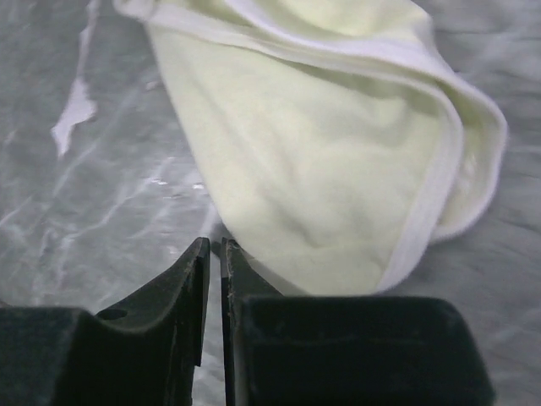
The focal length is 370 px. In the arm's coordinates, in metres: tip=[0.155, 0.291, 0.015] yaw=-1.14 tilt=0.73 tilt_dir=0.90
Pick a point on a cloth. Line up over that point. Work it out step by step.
Cloth: at (347, 139)
Going straight down, the gripper lands at: (221, 243)
Offset right in the picture ≈ 0.047 m
Offset up in the picture ≈ 0.044 m
Picture right, in the arm's axes = (cos(yaw), sin(yaw)) = (cos(-1.14), sin(-1.14)) = (0.418, -0.909)
Picture up, in the arm's axes = (-sin(yaw), cos(yaw)) = (0.909, 0.418)
Move = offset right × picture right + offset up × picture up = 0.047 × (0.418, -0.909) + 0.044 × (0.909, 0.418) = (0.060, -0.024) m
New position = tip + move = (0.155, 0.291) + (0.060, -0.024) = (0.215, 0.267) m
Length of the move = √(0.060² + (-0.024)²) = 0.065 m
Lined up before moving (within 0.02 m)? 0.065 ≥ 0.02, so no
